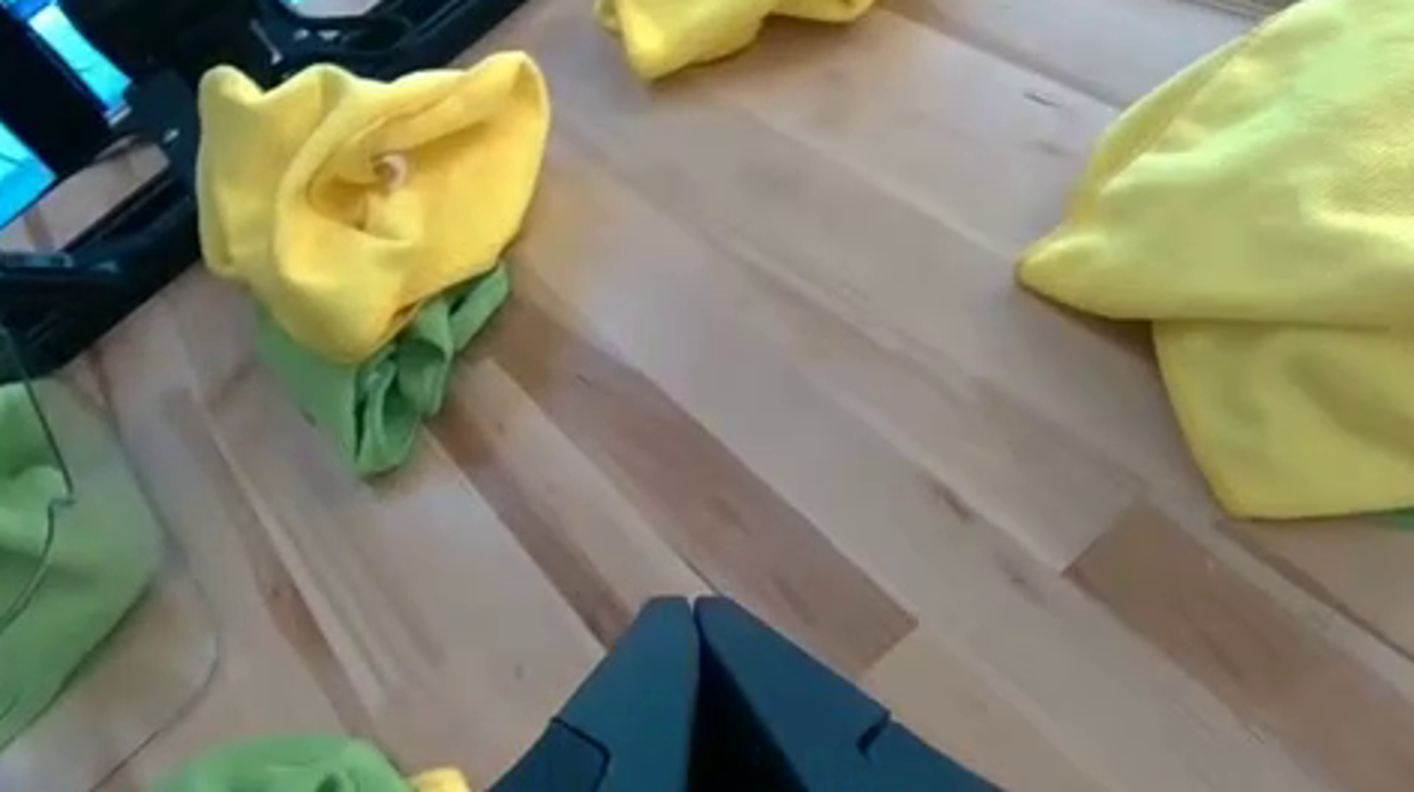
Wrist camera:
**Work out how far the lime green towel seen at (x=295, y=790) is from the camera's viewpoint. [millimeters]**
Close to 324mm.

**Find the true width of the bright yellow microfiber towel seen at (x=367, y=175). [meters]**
roughly 0.155m

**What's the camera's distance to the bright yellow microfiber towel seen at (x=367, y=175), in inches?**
Depth: 17.1in.

